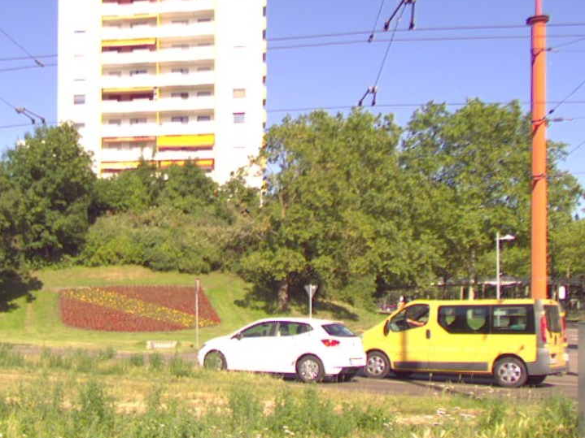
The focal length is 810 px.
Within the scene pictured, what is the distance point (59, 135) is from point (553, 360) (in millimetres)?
39617

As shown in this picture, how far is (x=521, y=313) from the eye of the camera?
19.4m

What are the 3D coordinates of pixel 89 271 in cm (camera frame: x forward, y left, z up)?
(5248, 1327, -327)

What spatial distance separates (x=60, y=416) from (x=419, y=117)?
72.4 meters

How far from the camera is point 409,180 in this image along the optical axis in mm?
73789

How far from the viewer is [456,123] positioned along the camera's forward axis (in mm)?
78224

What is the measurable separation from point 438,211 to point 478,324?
184 feet

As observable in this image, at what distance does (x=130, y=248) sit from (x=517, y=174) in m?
36.5

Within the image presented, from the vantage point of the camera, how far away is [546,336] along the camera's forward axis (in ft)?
62.5

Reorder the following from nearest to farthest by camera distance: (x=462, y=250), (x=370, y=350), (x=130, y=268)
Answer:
(x=370, y=350), (x=130, y=268), (x=462, y=250)

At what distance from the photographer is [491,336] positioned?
64.6ft

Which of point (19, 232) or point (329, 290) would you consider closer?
point (19, 232)

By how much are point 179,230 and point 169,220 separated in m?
1.21

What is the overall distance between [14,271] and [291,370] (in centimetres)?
3183

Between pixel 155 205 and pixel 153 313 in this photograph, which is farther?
pixel 155 205

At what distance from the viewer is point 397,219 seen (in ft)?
238

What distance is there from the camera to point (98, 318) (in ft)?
144

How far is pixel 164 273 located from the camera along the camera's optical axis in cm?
5289

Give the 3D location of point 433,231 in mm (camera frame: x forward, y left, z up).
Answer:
(79751, -12425, -1263)

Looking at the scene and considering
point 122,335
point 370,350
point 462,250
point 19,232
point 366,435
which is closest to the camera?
point 366,435

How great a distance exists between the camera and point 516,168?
7506 cm

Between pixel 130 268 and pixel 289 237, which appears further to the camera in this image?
pixel 130 268

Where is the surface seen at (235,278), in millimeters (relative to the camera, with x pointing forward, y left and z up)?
(54138, 3749, -3778)
